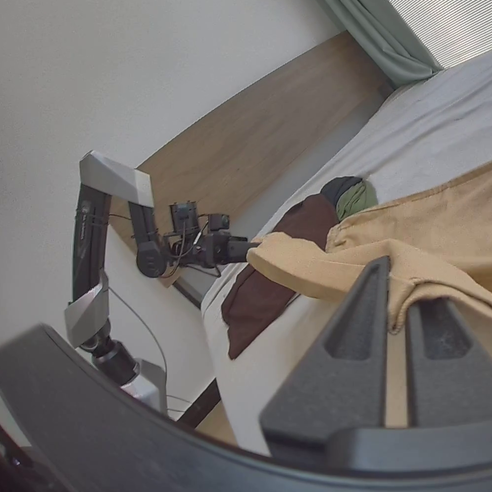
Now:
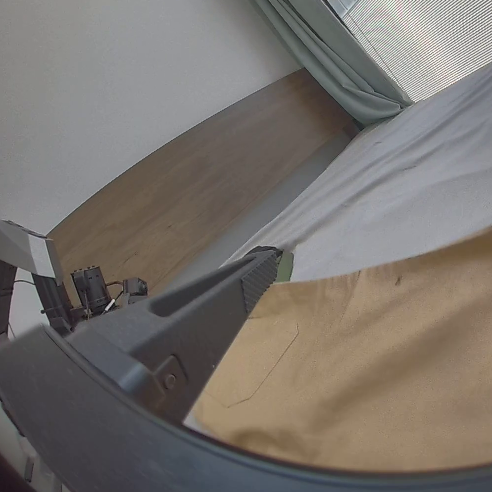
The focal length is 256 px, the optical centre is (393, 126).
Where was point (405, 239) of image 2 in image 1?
[469, 158]
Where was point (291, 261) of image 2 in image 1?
[371, 184]
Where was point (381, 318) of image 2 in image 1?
[472, 190]
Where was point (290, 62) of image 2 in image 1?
[333, 25]
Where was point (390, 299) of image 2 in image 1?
[473, 183]
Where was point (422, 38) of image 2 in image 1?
[456, 12]
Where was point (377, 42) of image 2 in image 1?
[414, 12]
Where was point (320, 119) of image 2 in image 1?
[360, 78]
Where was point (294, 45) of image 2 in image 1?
[338, 11]
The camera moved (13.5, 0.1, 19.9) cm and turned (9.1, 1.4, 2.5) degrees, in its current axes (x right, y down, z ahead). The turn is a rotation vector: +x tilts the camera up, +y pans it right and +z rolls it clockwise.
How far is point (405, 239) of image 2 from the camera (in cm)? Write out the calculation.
In image 1: (469, 158)
Lens distortion: too large to triangulate
Depth by eye ≈ 30.4 cm
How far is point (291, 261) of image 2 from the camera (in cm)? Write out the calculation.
In image 1: (371, 184)
Lens distortion: too large to triangulate
Depth by eye ≈ 44.3 cm
